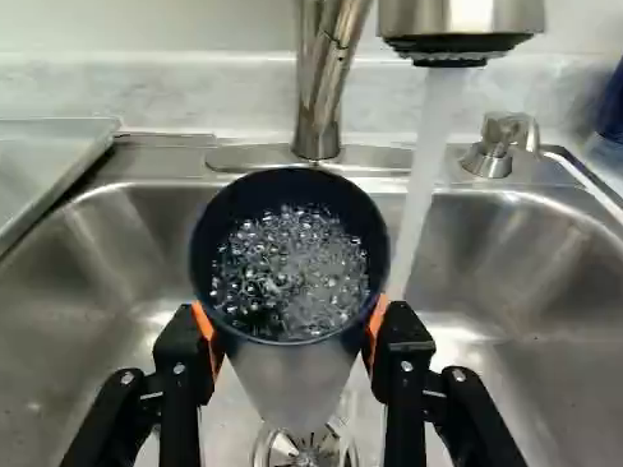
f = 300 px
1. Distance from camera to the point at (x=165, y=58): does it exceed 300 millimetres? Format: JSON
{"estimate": true}
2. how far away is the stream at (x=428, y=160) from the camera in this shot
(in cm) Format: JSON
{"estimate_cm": 12.8}
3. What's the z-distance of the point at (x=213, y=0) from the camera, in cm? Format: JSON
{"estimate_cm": 34.2}
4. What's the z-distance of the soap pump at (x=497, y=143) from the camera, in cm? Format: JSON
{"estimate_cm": 33.2}
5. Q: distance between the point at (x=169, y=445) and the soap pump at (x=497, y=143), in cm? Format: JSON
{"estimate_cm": 37.4}
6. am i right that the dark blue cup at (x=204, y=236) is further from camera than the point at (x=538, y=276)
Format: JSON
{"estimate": false}
